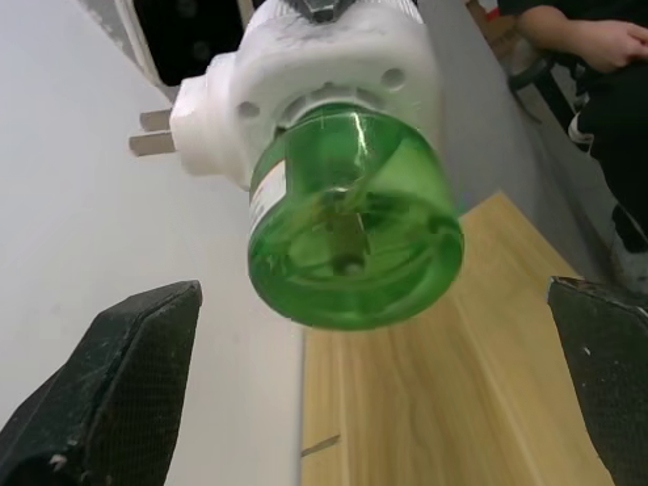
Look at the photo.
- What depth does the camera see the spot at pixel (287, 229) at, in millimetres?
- 100 millimetres
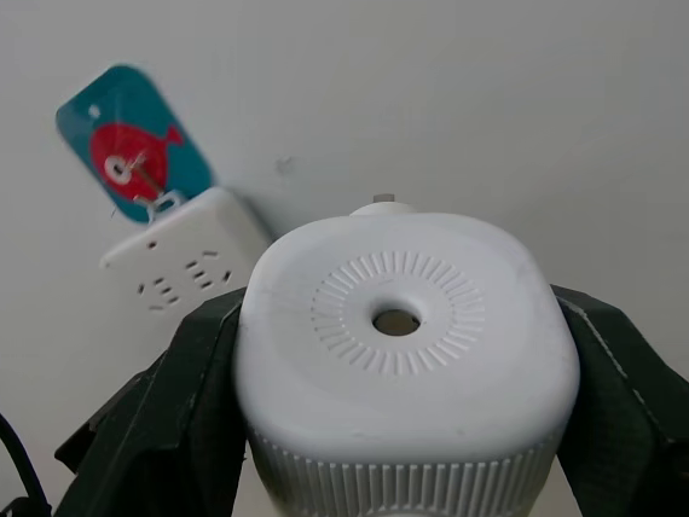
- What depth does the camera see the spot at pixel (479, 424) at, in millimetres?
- 64 millimetres
